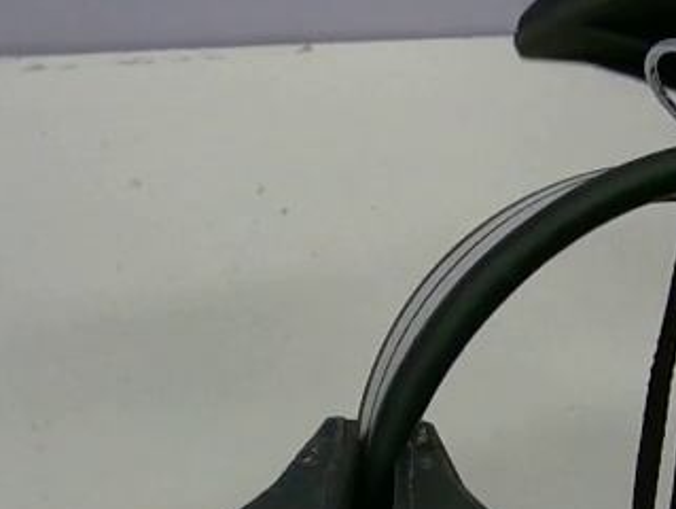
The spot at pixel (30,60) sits 0.70m from the camera.
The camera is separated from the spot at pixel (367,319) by 0.57m.
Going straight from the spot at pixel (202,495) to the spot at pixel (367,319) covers 0.17m.
